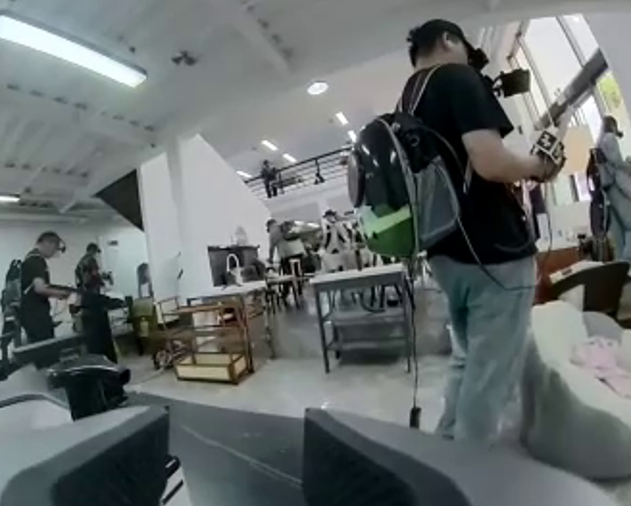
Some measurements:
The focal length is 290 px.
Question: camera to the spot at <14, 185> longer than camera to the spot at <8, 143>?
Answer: yes

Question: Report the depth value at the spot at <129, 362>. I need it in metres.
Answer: about 2.86 m

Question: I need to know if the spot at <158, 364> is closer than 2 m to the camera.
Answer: no

